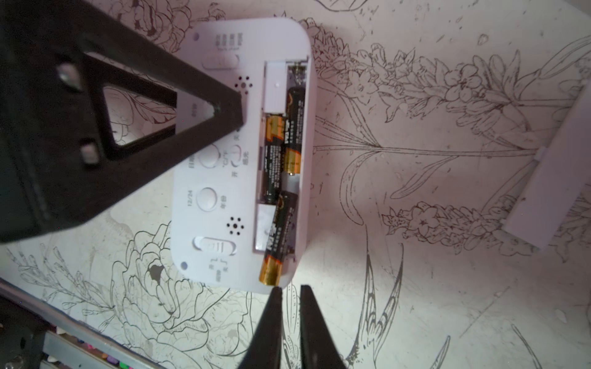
[request] Determine the lateral and vertical displacement of the end effector required to align it with the black-and-gold battery near (296, 93) in the gripper frame. (Unit: centimetres)
[reply] Right 0.2 centimeters, up 7.8 centimeters.
[request] Compute the depth of the black-and-gold battery near (296, 93) in camera coordinates. (Unit: centimetres)
[reply] Around 10.8 centimeters.
